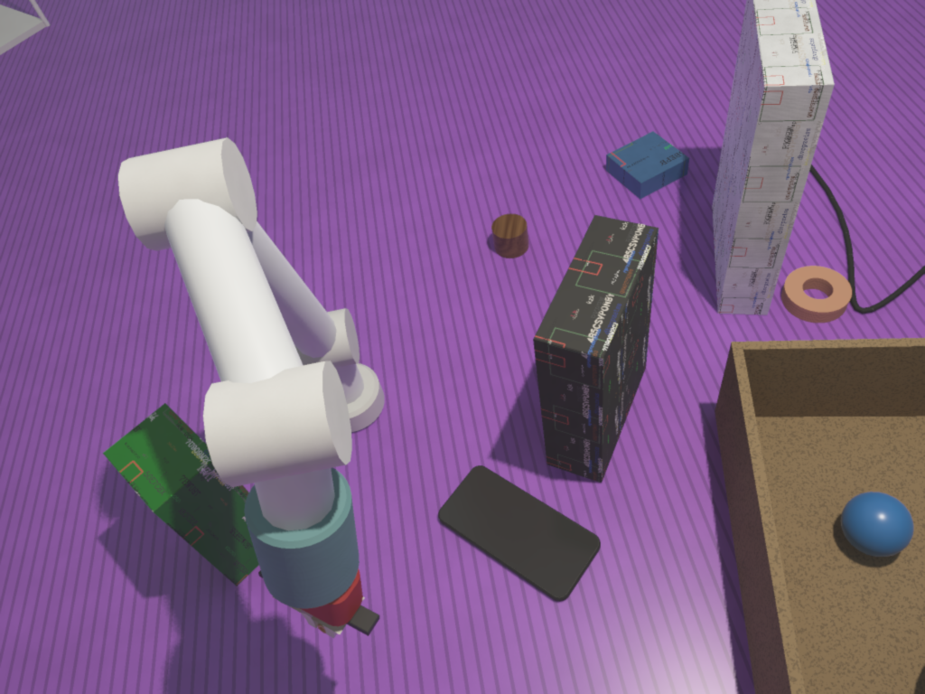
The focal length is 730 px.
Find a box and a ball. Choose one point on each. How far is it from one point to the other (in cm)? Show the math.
Box: at (595, 345), depth ≈ 57.4 cm
Ball: at (877, 524), depth ≈ 61.7 cm
Difference across the image ≈ 28.9 cm
Depth difference = 61.7 − 57.4 = 4.3 cm
Distance = √(difference across the image² + depth difference²) = √(28.9² + 4.3²) = 29.2 cm
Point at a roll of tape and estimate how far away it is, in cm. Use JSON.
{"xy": [811, 305], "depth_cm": 80.5}
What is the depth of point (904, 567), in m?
0.642
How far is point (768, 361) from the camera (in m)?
0.676
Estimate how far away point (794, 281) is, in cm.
82.9
